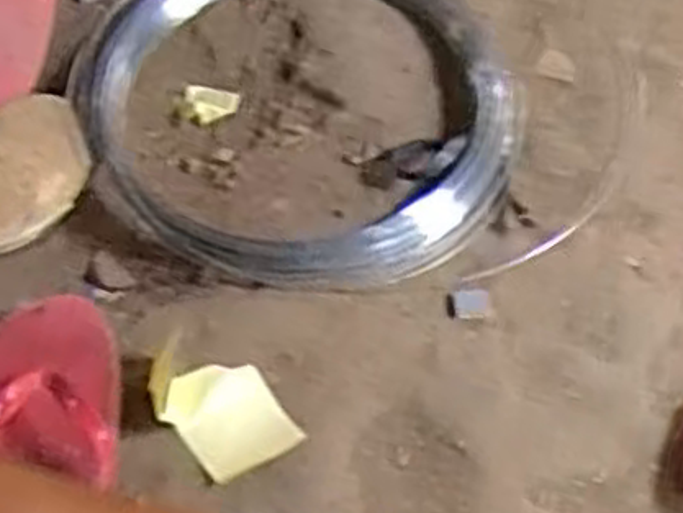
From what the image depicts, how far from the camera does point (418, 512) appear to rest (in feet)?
2.440

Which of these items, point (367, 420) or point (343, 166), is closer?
point (367, 420)

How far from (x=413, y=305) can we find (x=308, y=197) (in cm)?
12.8

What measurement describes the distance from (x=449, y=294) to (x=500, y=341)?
0.165ft

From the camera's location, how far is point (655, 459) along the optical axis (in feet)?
2.516

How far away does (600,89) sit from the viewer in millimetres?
962

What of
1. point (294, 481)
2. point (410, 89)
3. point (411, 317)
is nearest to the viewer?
point (294, 481)

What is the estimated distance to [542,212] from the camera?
2.916ft

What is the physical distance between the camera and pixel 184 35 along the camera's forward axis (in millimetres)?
1021

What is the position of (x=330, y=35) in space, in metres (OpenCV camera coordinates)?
(-0.010, -0.187, 0.965)

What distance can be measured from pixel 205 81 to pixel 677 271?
424 mm

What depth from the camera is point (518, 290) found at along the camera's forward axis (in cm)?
83.4

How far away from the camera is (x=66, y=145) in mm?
886

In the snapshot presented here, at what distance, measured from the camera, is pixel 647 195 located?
2.956 ft

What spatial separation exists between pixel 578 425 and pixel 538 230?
15.6 cm

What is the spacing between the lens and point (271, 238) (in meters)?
0.852

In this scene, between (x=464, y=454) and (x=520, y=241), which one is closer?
(x=464, y=454)

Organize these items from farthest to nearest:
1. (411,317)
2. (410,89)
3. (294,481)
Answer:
(410,89), (411,317), (294,481)

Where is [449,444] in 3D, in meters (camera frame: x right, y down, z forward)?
(0.072, 0.125, 0.761)

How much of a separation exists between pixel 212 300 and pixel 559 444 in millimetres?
264

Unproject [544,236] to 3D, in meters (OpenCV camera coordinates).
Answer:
(0.153, -0.015, 0.859)

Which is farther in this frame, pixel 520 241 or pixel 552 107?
pixel 552 107

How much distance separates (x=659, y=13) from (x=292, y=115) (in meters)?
0.340
